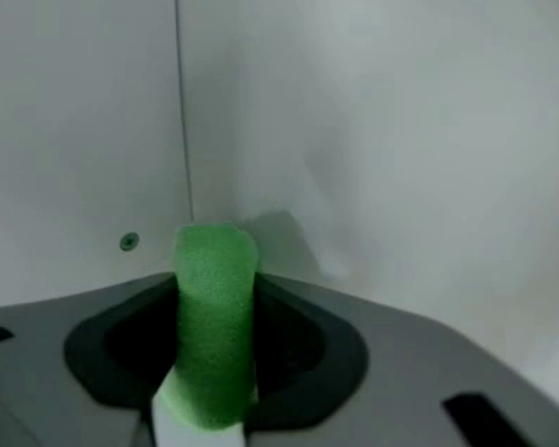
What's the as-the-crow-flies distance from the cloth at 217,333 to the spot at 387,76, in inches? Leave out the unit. 4.9
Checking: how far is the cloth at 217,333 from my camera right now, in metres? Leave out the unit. 0.090
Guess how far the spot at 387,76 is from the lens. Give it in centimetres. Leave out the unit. 6.5
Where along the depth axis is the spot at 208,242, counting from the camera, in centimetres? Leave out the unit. 9.5
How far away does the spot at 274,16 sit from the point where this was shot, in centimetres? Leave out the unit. 6.5
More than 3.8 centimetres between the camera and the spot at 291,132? Yes
